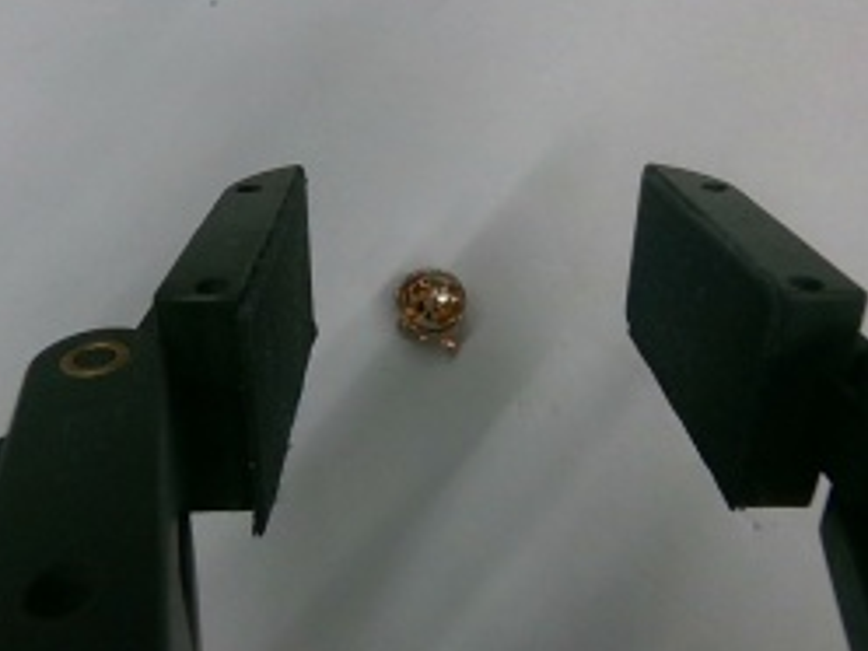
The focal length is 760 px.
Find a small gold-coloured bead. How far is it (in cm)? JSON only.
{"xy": [432, 306], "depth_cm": 12.7}
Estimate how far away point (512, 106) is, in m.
0.138
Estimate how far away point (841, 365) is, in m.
0.071
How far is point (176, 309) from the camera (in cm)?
7.5
